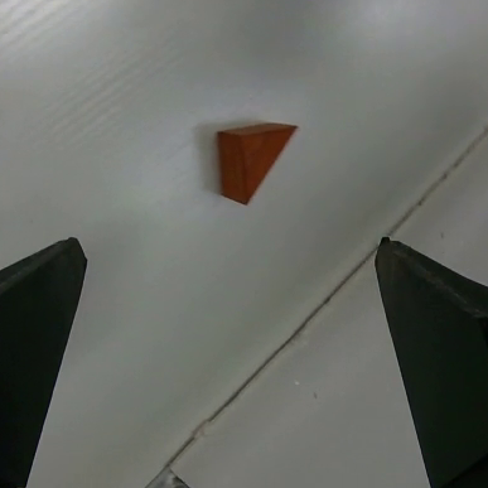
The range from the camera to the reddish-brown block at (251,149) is 285 mm.
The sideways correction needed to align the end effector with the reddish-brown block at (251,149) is 9 mm right.
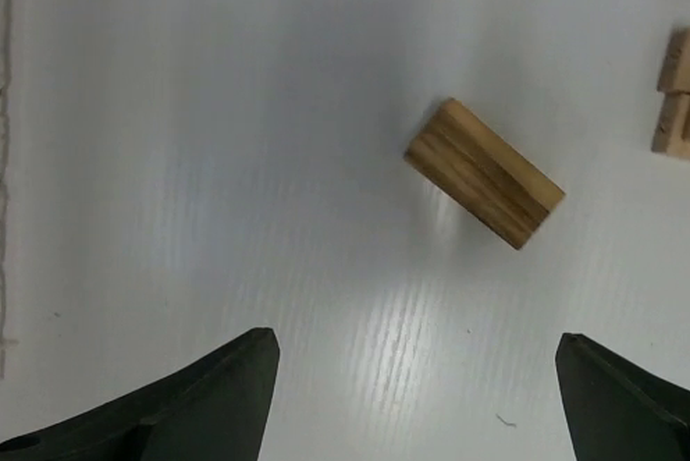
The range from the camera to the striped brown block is 209 mm.
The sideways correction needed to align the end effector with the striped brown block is 17 mm right.
